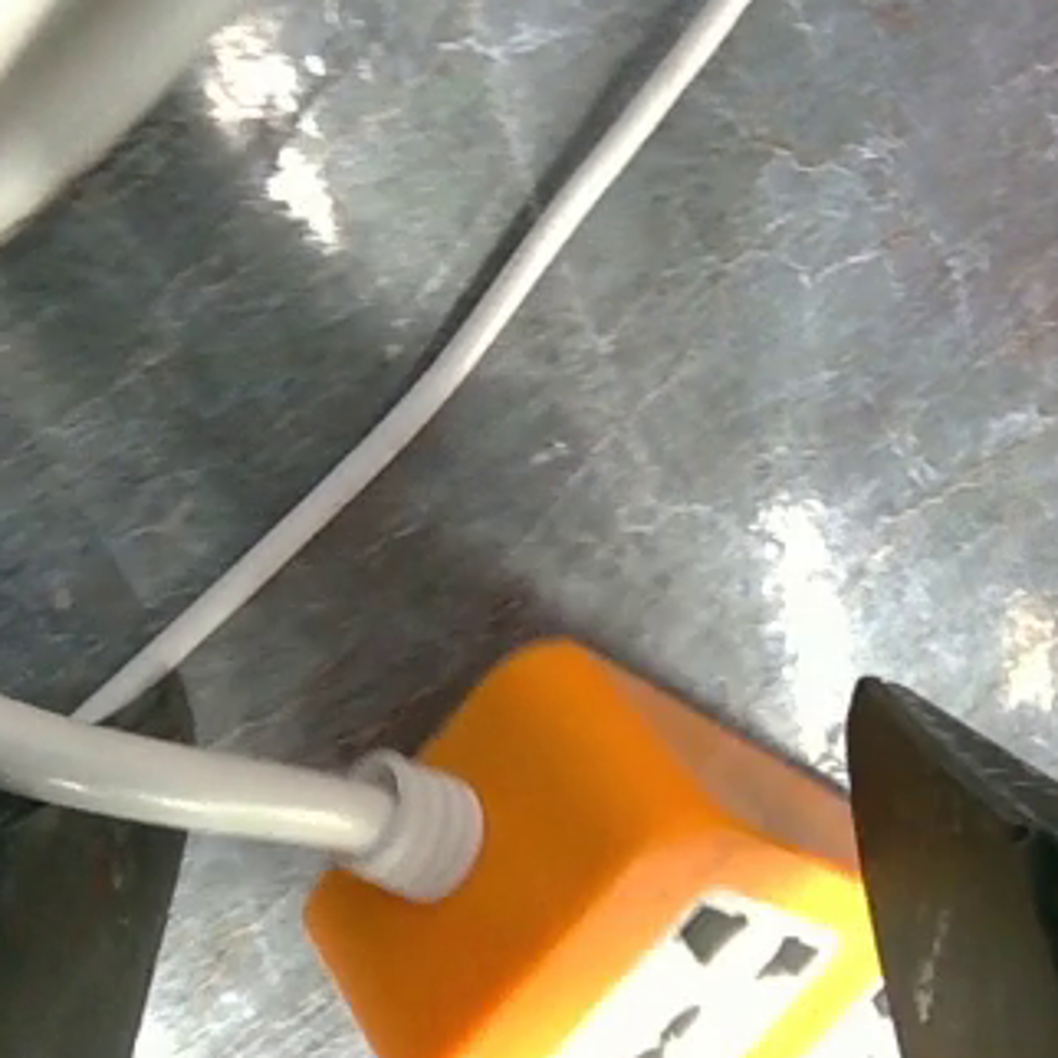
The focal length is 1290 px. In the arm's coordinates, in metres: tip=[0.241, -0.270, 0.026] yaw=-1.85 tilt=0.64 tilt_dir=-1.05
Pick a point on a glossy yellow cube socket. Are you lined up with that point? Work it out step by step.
Glossy yellow cube socket: pixel (645, 990)
Where the gripper would land if lowered vertically: (513, 720)
Offset right in the picture ≈ 0.005 m
Offset up in the picture ≈ -0.025 m
Picture right, in the arm's axes = (cos(yaw), sin(yaw)) = (cos(-1.85), sin(-1.85)) = (-0.276, -0.961)
Picture up, in the arm's axes = (-sin(yaw), cos(yaw)) = (0.961, -0.276)
Move = offset right × picture right + offset up × picture up = 0.005 × (-0.276, -0.961) + (-0.025) × (0.961, -0.276) = (-0.025, 0.002) m
Target = tip + move = (0.241, -0.270) + (-0.025, 0.002) = (0.216, -0.268) m
Length of the move = √((-0.025)² + 0.002²) = 0.025 m
Lined up (within 0.02 m)? 0.025 ≥ 0.02, so no
